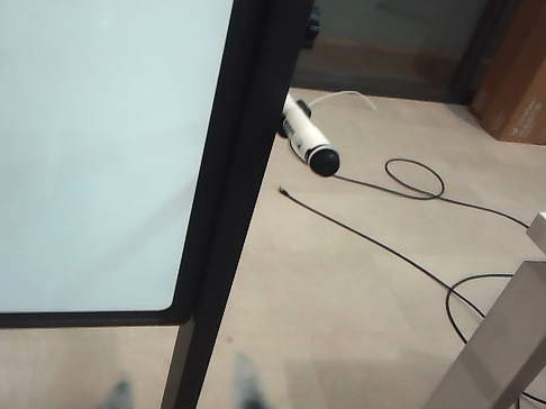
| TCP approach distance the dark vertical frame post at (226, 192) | 19.6 cm |
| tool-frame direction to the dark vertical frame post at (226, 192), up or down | down |
